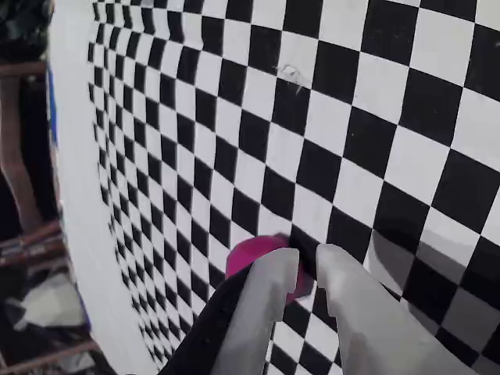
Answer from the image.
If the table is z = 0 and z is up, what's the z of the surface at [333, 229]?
0.0 cm.

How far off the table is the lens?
11.9 cm.

